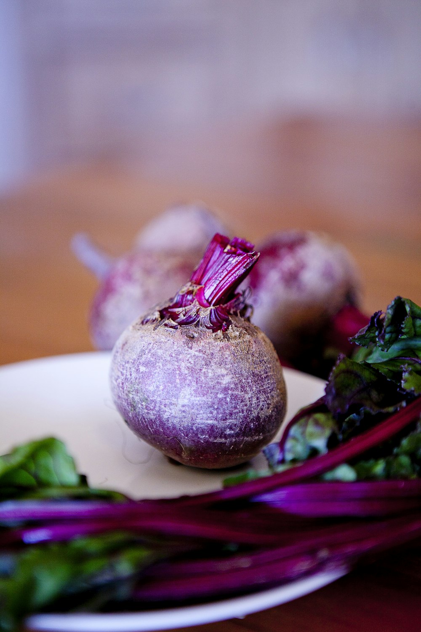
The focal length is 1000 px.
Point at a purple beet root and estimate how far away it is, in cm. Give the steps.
Position in the image: (201, 370)
Opposite edges: (194, 464), (216, 235)
Apparent size = √((216 − 194)² + (464 − 235)²) = 230 px
True size ≈ 9.2 cm
Depth = focal length × true size ÷ apparent size = 1000 × 9.2 ÷ 230 = 40.0 cm
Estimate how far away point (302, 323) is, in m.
0.54
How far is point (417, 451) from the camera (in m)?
0.35
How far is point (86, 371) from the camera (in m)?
0.49
